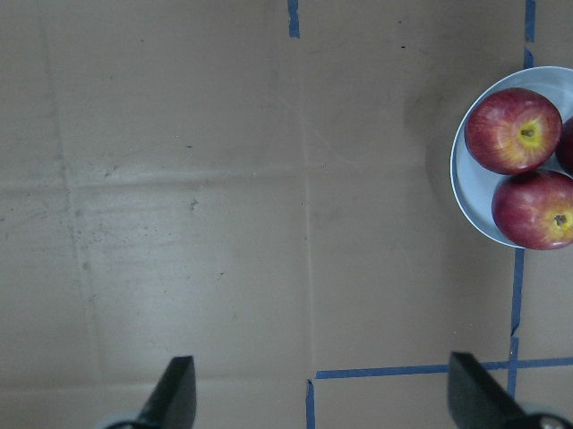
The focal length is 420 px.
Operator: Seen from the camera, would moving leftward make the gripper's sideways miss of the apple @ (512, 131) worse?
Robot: yes
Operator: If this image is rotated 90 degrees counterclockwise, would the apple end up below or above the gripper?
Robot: above
